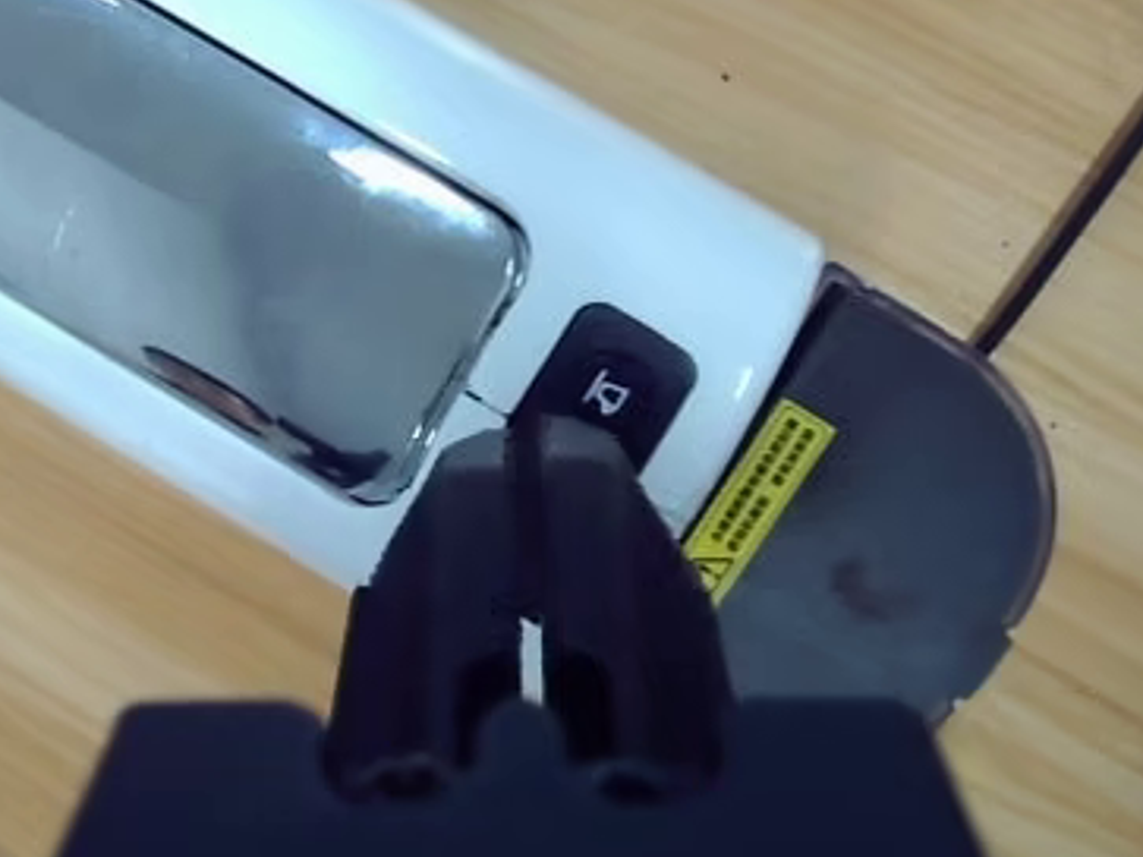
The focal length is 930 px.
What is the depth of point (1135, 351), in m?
0.329
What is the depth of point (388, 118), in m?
0.140
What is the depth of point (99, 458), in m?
0.381
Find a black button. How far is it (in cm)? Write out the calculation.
Location: (612, 376)
Endpoints: (551, 351), (669, 423)
Size in the image = √((669 − 551)² + (423 − 351)²) = 138 px
Physical size ≈ 2.0 cm
Depth = focal length × physical size / size in the image = 930 × 2.0 / 138 = 13.5 cm
